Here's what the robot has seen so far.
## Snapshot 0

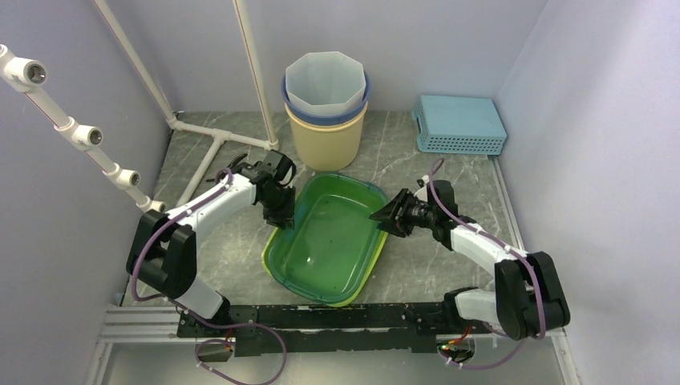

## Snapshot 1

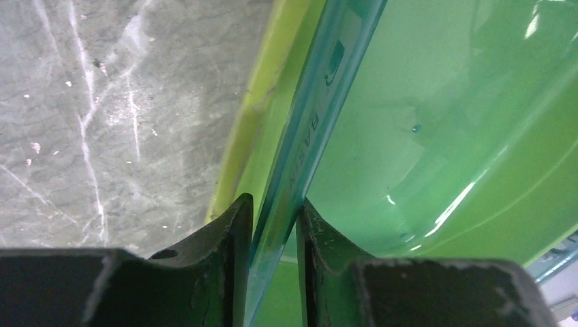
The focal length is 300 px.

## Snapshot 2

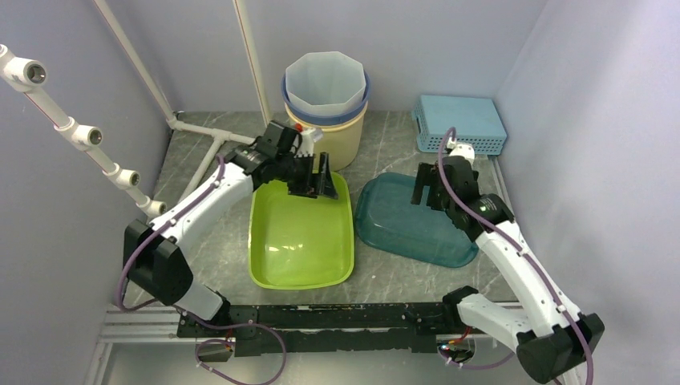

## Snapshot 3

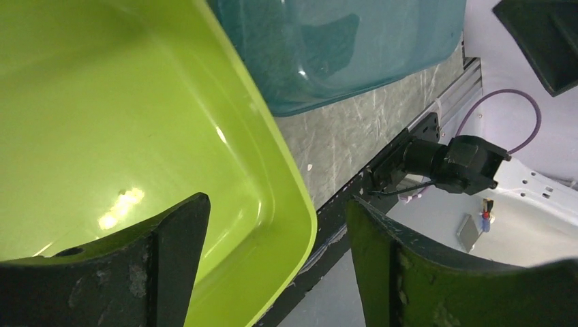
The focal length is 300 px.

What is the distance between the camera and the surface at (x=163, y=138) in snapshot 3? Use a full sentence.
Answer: Looking through the camera, the surface at (x=163, y=138) in snapshot 3 is about 29.2 centimetres away.
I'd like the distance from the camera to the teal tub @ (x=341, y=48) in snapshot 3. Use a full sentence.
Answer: Along the camera's viewing axis, the teal tub @ (x=341, y=48) in snapshot 3 is 29.0 centimetres out.
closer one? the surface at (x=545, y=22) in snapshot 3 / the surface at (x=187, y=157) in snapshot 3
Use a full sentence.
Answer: Comparing how far the surface at (x=545, y=22) in snapshot 3 and the surface at (x=187, y=157) in snapshot 3 are from the camera, the nearer is the surface at (x=545, y=22) in snapshot 3.
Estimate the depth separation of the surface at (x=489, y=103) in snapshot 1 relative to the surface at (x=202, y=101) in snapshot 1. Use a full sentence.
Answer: Along the optical axis, the surface at (x=489, y=103) in snapshot 1 is offset behind the surface at (x=202, y=101) in snapshot 1 by 4.7 centimetres.
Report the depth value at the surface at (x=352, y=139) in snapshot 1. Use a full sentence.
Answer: The surface at (x=352, y=139) in snapshot 1 is at a depth of 21.9 centimetres.
